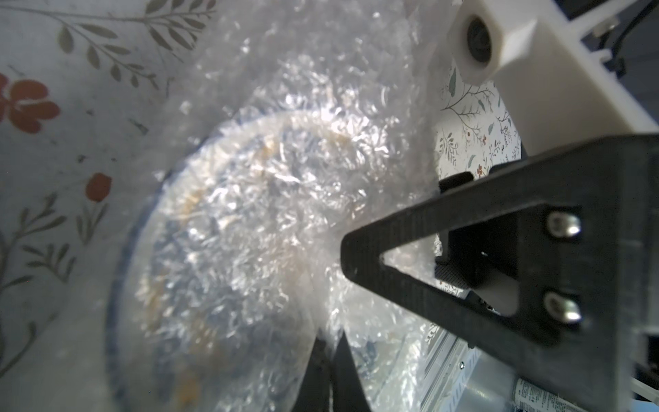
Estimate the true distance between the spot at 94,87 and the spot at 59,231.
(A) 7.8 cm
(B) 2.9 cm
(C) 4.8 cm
C
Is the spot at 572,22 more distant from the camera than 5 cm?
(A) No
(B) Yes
B
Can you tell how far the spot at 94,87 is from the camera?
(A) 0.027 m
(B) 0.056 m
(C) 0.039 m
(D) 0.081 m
D
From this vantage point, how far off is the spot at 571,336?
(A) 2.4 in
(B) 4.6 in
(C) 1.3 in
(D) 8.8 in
A
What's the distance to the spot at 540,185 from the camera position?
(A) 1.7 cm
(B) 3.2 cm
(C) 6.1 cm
C
